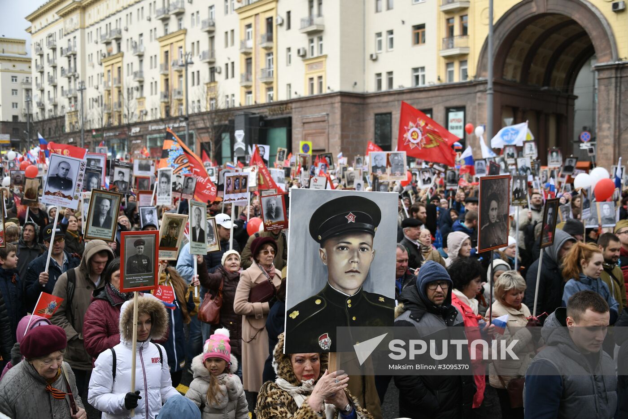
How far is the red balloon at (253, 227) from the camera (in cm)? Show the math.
Edge pixels: (252, 217), (252, 234)
True size ≈ 27.4 cm
Apparent size = 234 - 217 = 17 px
Focal length ≈ 620 px
Depth = focal length · true size / apparent size = 620 · 27.4 / 17 = 999.3 cm
